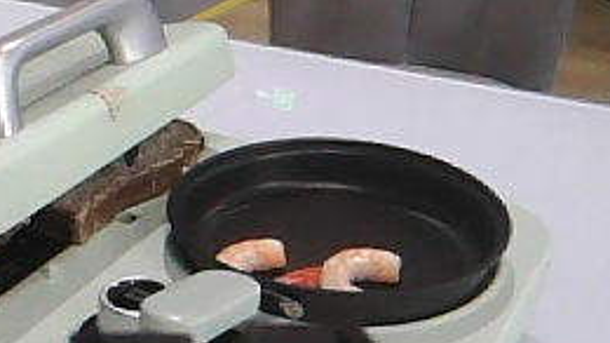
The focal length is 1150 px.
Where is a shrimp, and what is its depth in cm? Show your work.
Location: (350, 266)
Endpoints: (322, 268), (400, 268)
Apparent size = 400 - 322 = 78 px
Actual size ~ 3.6 cm
Depth = focal length * actual size / apparent size = 1150 * 3.6 / 78 = 53.1 cm
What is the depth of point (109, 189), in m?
0.581
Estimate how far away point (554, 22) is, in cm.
171.5
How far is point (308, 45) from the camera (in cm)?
186.3
